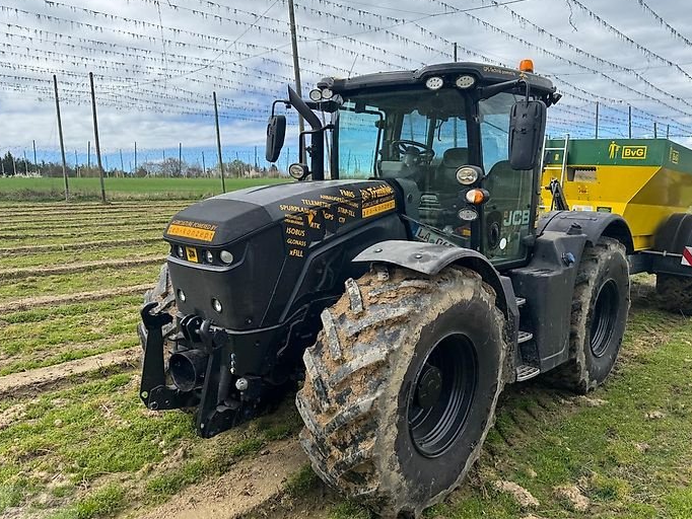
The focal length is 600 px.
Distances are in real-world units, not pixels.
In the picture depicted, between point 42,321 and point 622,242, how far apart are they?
688 centimetres

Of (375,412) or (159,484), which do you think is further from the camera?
(159,484)

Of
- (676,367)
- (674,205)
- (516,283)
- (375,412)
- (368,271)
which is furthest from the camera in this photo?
(674,205)

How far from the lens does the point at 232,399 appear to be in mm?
3607

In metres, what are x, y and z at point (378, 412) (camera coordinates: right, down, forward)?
(0.16, 0.75, 2.98)

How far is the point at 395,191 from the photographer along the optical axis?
4.30 meters

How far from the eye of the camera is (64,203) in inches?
1060

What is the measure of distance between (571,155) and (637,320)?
92.1 inches

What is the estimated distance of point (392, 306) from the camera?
3.14 meters

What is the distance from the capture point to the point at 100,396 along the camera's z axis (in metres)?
5.10

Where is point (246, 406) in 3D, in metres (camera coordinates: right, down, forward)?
(-0.61, 0.90, 3.70)

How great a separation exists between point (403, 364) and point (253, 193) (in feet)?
5.23

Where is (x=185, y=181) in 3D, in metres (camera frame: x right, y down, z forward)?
(-14.93, -7.22, 56.19)

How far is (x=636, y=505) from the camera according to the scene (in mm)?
3555

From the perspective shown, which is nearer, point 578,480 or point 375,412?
point 375,412

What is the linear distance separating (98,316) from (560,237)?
5730 mm

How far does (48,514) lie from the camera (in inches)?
137

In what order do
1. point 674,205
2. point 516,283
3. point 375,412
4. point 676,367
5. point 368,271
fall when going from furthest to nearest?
point 674,205 > point 676,367 > point 516,283 > point 368,271 > point 375,412

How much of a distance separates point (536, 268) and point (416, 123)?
1.57m

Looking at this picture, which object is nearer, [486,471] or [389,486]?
[389,486]

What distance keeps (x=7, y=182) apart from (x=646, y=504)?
175ft

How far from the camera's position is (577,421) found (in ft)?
15.5

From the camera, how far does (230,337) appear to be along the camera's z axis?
3460 millimetres
